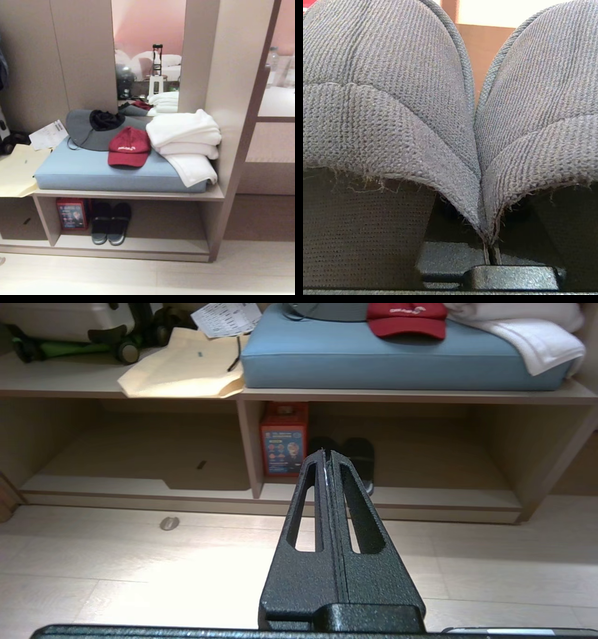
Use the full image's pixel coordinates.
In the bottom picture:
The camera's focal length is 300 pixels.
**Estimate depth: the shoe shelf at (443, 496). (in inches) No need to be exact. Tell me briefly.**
About 36 in from the camera.

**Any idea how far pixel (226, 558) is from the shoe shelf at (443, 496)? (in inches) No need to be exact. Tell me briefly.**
Somewhere around 26 in.

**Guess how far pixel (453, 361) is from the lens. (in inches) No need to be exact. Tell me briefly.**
Approximately 26 in.

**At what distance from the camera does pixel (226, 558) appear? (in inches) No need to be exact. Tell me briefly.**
Close to 34 in.

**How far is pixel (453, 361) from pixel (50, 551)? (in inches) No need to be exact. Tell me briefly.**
Best guess: 47 in.

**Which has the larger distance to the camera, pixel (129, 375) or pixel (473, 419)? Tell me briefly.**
Pixel (473, 419) lies farther out.

